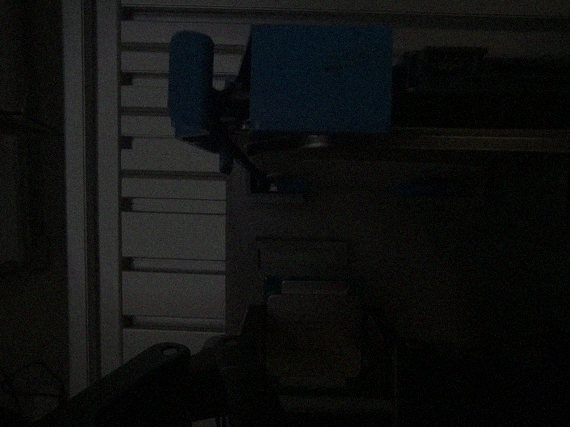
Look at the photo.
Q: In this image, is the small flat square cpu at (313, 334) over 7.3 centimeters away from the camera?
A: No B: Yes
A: B
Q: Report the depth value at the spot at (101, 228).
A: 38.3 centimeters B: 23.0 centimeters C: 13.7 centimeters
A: B
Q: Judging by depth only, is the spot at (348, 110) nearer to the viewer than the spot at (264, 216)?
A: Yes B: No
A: A
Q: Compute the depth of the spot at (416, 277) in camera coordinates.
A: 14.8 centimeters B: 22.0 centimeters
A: B
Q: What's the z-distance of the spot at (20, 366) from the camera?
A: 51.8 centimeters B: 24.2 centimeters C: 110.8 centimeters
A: C
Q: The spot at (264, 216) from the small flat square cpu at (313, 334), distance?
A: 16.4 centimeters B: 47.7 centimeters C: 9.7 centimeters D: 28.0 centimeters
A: C
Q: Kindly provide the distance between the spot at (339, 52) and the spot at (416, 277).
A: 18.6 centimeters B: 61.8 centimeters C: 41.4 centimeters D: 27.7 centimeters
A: A
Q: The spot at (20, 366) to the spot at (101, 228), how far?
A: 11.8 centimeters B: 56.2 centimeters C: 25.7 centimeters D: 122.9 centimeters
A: D
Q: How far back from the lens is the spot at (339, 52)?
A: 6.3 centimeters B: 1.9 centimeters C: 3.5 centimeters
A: A
